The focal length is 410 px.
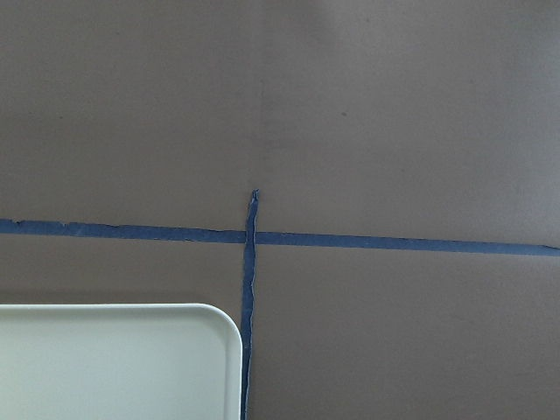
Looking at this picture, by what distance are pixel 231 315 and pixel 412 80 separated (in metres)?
0.26

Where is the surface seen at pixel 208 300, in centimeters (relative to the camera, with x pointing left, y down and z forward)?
(5.5, 6.7, 31.1)

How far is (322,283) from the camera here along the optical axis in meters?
0.33

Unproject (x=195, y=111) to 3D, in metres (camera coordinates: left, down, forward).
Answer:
(0.067, -0.080, 0.322)

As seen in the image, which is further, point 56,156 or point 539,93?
point 539,93

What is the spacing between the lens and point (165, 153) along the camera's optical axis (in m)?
0.31

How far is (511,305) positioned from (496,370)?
2.37 inches

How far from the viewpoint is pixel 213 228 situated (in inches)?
12.47

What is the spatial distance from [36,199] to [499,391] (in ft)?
1.36

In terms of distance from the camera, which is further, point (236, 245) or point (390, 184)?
point (390, 184)

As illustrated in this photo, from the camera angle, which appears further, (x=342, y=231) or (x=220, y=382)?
(x=342, y=231)

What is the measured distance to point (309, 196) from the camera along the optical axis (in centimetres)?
33.9

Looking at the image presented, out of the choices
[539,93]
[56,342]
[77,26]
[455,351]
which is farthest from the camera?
[539,93]

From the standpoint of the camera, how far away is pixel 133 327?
294 mm

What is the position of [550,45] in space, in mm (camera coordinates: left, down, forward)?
(-281, -174, 420)

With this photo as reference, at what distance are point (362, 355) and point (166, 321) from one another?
16.1 centimetres

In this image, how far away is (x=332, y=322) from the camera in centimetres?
33.3

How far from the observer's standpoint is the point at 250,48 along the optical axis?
13.33 inches

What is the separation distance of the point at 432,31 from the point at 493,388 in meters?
0.33

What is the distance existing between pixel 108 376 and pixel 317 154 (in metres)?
0.23

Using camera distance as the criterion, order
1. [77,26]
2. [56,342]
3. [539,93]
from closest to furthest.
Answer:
[56,342] < [77,26] < [539,93]

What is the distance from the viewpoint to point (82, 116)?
0.989 ft

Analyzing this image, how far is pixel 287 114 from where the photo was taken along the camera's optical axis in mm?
341
